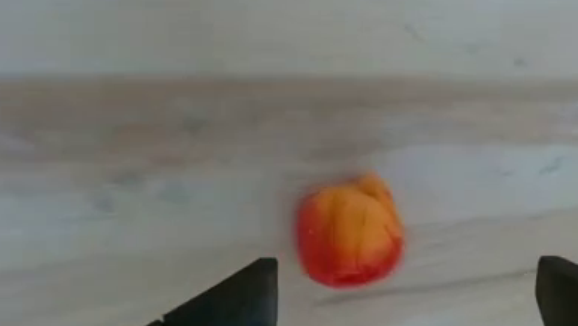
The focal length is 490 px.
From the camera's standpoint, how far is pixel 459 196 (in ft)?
0.489

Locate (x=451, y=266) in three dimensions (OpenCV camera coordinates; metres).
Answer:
(0.056, 0.036, 0.158)

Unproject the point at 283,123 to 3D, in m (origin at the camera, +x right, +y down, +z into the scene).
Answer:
(-0.001, -0.010, 0.128)

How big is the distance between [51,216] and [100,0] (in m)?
0.051

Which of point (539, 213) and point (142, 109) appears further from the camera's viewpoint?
point (539, 213)

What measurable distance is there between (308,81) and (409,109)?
0.101 ft

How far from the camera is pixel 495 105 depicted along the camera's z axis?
14.1 cm

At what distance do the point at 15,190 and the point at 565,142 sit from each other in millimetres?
159

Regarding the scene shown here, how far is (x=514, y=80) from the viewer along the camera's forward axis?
139mm

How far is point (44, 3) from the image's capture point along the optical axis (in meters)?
0.108

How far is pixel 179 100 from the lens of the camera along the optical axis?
0.395ft

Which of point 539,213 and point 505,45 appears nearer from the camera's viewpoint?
point 505,45

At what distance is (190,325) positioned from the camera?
0.243ft

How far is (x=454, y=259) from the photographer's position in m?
0.158

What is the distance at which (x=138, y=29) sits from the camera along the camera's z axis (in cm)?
11.4

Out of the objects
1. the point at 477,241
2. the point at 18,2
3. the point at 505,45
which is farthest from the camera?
the point at 477,241

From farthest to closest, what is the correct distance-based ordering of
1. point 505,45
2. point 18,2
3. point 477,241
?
point 477,241, point 505,45, point 18,2

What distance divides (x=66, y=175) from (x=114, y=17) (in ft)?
0.125

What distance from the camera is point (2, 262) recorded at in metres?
0.124

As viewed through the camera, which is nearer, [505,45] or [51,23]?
[51,23]

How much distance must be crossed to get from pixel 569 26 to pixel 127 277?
146mm

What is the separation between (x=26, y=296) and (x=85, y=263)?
1.6 cm

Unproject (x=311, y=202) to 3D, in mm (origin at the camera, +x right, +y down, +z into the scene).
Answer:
(6, 11, 128)
